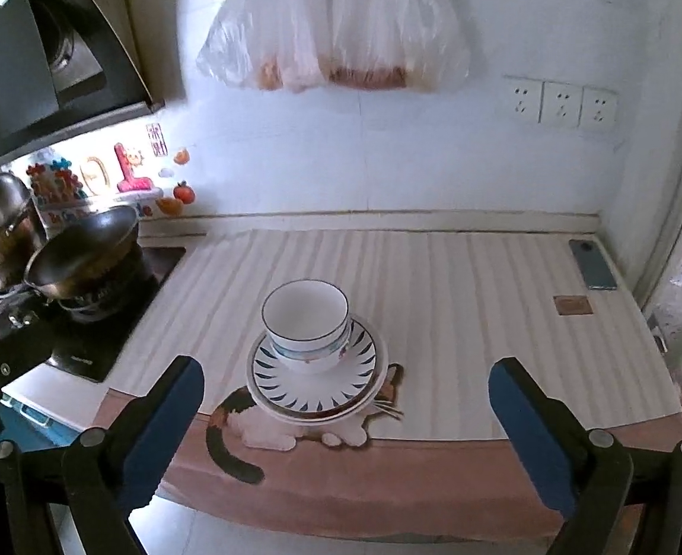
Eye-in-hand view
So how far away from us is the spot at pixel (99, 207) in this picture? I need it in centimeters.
About 89.7 cm.
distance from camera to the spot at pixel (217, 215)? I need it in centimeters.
The spot at pixel (217, 215) sits about 86.7 cm away.
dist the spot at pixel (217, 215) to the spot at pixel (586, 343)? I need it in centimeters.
My estimate is 85.1 cm.
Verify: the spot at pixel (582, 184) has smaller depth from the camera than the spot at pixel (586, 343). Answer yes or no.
No
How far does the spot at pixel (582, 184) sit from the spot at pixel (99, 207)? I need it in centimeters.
Somewhere around 127.0 cm.
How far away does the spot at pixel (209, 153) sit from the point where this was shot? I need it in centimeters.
About 75.1 cm.
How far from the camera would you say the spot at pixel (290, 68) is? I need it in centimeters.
52.0 cm from the camera.
